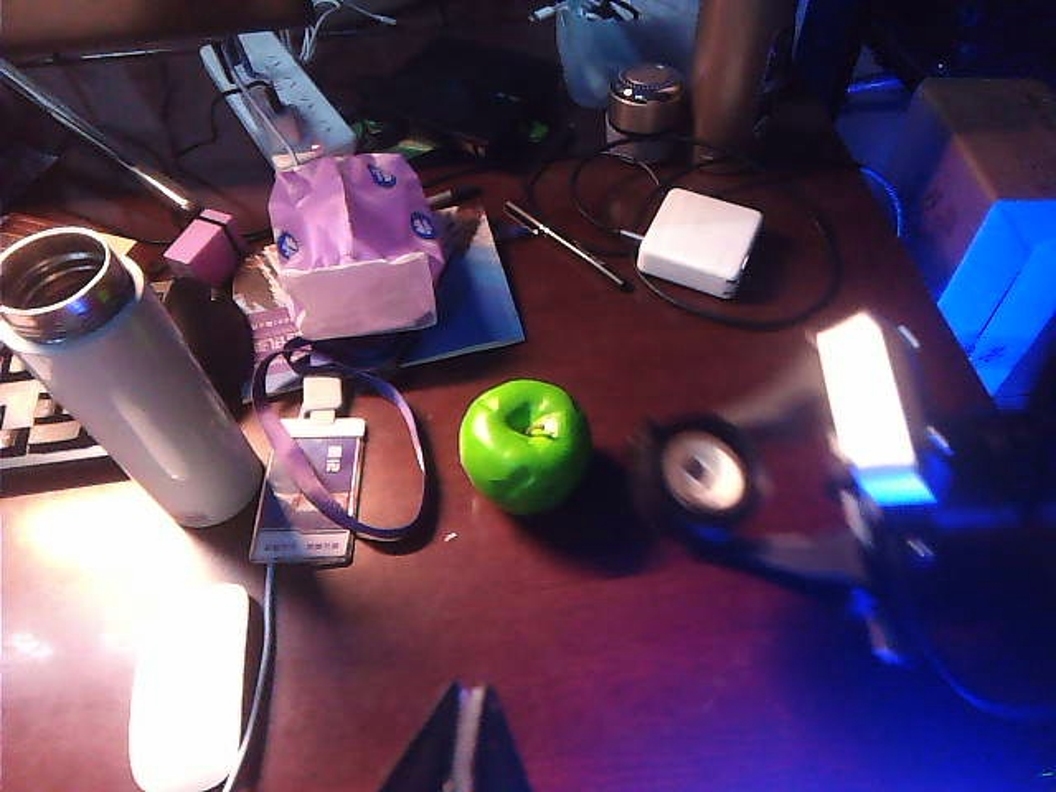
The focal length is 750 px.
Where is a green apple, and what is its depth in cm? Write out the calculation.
Pixel: (522, 433)
Opposite edges: (478, 397), (572, 491)
Size in pixels = √((572 − 478)² + (491 − 397)²) = 133 px
Real size ≈ 7.9 cm
Depth = focal length × real size / size in pixels = 750 × 7.9 / 133 = 44.5 cm
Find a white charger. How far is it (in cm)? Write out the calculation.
Pixel: (698, 240)
Opposite edges: (650, 225), (747, 257)
Size in pixels = √((747 − 650)² + (257 − 225)²) = 102 px
Real size ≈ 7.9 cm
Depth = focal length × real size / size in pixels = 750 × 7.9 / 102 = 58.1 cm
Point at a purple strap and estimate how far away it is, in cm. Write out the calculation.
Pixel: (291, 457)
Opposite edges: (295, 481), (399, 395)
Size in pixels = √((399 − 295)² + (481 − 395)²) = 135 px
Real size ≈ 9.2 cm
Depth = focal length × real size / size in pixels = 750 × 9.2 / 135 = 51.1 cm
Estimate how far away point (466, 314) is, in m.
0.572
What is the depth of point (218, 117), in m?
0.747
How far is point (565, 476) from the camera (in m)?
0.436
